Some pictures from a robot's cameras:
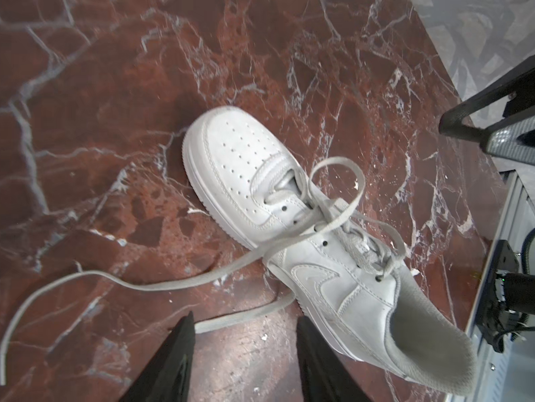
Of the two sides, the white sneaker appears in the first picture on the right.
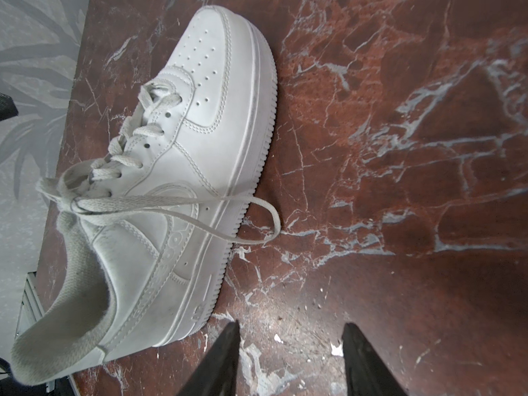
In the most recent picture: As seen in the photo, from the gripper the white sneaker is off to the left.
